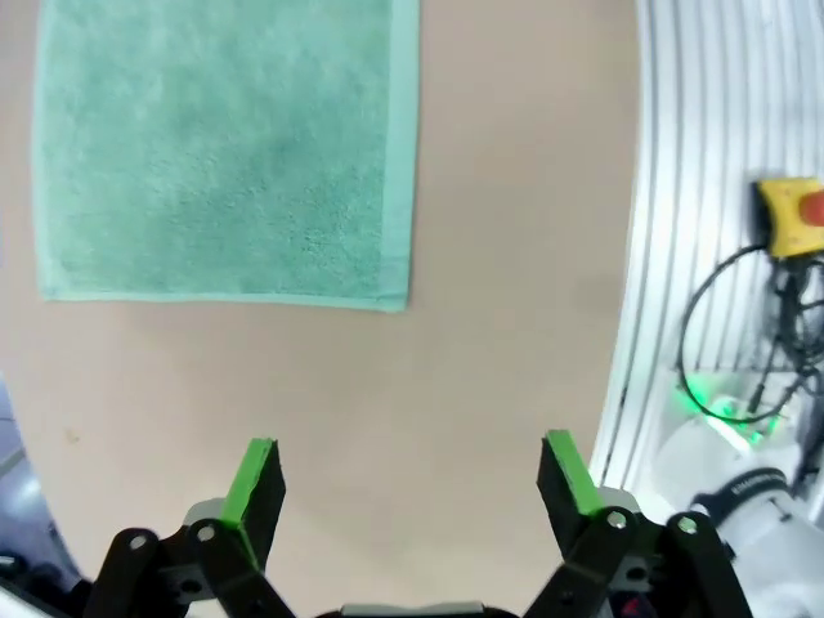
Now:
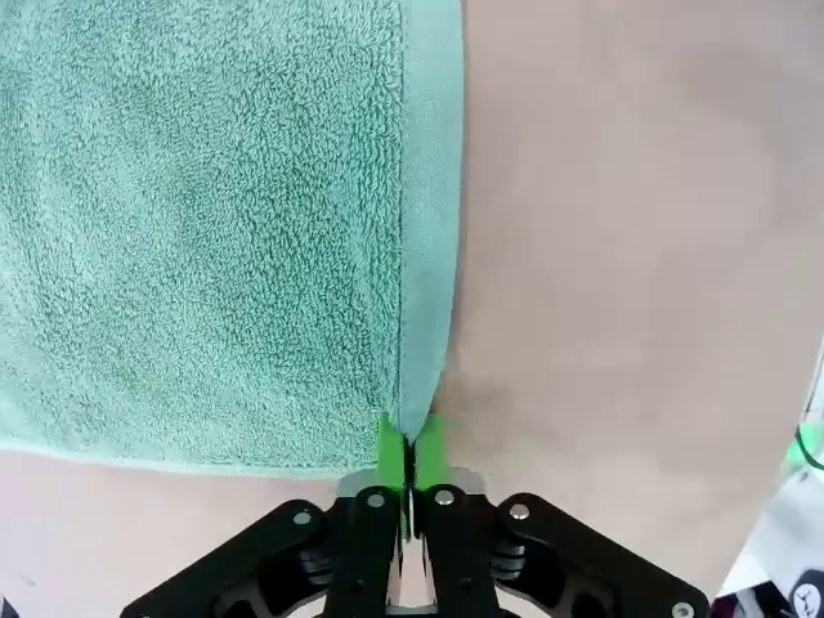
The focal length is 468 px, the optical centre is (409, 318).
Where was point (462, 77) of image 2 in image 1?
[415, 110]
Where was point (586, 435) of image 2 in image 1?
[470, 289]
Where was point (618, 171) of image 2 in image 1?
[484, 154]
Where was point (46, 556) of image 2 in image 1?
[107, 398]
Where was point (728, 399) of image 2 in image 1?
[557, 282]
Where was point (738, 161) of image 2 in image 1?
[552, 150]
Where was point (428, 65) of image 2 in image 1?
[400, 103]
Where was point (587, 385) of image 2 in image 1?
[469, 259]
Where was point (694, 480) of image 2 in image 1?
[544, 336]
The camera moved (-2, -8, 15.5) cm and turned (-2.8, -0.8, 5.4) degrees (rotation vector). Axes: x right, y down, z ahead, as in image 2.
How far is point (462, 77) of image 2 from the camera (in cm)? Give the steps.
Same point in image 1: (415, 110)
Lens distortion: too large to triangulate
Depth ≈ 11.6 cm
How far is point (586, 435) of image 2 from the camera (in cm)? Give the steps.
Same point in image 1: (470, 289)
Lens distortion: too large to triangulate
Depth ≈ 15.5 cm
